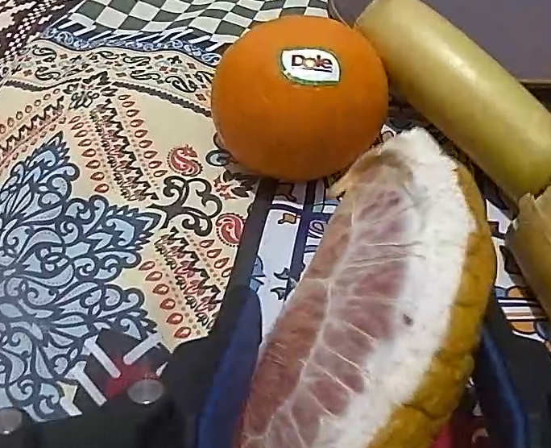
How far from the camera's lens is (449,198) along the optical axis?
0.359ft

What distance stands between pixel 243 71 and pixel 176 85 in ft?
0.199

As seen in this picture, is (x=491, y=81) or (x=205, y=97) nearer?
(x=491, y=81)

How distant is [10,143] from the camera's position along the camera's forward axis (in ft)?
0.631

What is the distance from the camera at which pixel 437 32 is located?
0.176m

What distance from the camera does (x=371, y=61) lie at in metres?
0.168

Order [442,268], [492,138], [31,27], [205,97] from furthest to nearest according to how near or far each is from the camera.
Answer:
[31,27], [205,97], [492,138], [442,268]

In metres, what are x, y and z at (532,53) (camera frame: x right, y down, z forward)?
(0.134, -0.090, 0.226)

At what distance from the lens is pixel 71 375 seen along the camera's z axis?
0.128 metres

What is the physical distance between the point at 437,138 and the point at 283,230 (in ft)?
0.251

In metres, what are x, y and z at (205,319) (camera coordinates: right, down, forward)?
(-0.022, 0.029, 0.148)

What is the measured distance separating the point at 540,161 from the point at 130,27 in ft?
0.731

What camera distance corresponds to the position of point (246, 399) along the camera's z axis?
0.337 ft

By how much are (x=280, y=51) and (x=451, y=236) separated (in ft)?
0.297

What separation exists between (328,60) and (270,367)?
10.1 cm

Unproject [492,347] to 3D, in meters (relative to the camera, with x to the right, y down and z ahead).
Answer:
(0.042, 0.026, 0.090)

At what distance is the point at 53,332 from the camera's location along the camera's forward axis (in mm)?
138

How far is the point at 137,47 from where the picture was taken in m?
0.234

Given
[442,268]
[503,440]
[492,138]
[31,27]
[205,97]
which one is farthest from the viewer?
[31,27]

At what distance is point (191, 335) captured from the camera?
14.2 cm

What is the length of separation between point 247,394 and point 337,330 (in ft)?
0.080

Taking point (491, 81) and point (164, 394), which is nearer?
point (164, 394)

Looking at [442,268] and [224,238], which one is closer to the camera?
[442,268]
